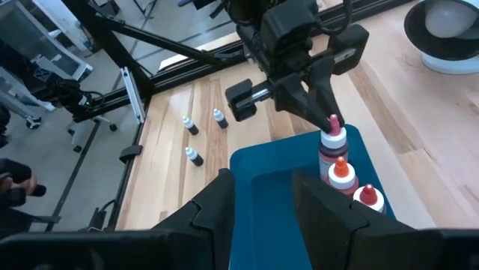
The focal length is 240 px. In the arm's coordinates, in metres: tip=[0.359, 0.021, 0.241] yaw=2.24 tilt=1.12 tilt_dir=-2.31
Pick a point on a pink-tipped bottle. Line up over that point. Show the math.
Pink-tipped bottle: pixel (332, 141)
Going straight down, the gripper lands: below the image
Offset right in the image ≈ 0.051 m
Offset up in the image ≈ 0.116 m
Image right, in the arm's axes = (cos(yaw), sin(yaw)) = (cos(2.24), sin(2.24)) = (-0.620, 0.784)
Image up, in the arm's axes = (-sin(yaw), cos(yaw)) = (-0.784, -0.620)
Move = offset right × image right + offset up × image up = 0.051 × (-0.620, 0.784) + 0.116 × (-0.784, -0.620) = (-0.123, -0.032) m
New position = tip + move = (0.359, 0.021) + (-0.123, -0.032) = (0.236, -0.011) m
Length of the move = √((-0.123)² + (-0.032)²) = 0.127 m
Lined up to begin with (within 0.02 m)? 0.127 ≥ 0.02, so no
